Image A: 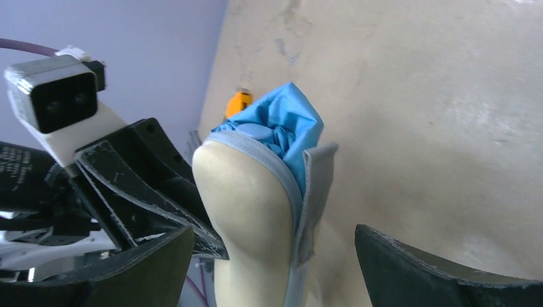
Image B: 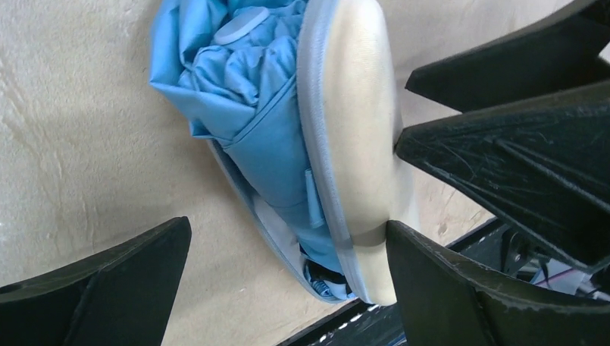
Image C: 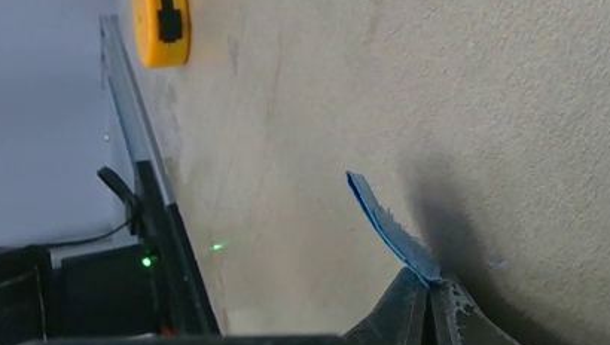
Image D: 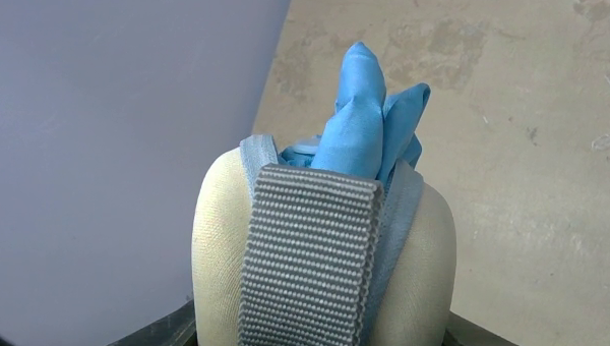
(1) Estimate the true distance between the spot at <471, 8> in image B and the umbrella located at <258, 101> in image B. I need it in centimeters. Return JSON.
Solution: {"value_cm": 21.0}
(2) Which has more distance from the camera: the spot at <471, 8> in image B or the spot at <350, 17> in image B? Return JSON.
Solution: {"value": "spot at <471, 8> in image B"}
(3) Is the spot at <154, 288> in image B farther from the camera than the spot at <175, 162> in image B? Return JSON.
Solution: {"value": false}
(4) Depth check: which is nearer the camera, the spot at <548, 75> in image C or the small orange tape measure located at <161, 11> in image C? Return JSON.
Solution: {"value": "spot at <548, 75> in image C"}
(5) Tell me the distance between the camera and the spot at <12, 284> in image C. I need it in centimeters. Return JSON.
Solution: {"value_cm": 43.0}
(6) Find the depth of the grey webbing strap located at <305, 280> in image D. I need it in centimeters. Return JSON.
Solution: {"value_cm": 7.9}
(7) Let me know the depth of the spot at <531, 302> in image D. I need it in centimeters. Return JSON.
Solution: {"value_cm": 38.0}
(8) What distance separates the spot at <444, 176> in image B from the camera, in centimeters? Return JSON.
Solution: {"value_cm": 12.8}
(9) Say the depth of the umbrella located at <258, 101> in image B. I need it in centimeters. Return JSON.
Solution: {"value_cm": 10.9}
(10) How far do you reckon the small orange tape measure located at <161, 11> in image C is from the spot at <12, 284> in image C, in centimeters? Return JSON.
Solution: {"value_cm": 19.2}
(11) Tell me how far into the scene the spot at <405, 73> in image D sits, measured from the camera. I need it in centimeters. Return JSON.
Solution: {"value_cm": 54.2}
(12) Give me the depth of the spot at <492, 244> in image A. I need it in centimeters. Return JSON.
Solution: {"value_cm": 15.1}
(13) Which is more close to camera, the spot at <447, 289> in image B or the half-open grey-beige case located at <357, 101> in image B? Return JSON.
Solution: {"value": "spot at <447, 289> in image B"}
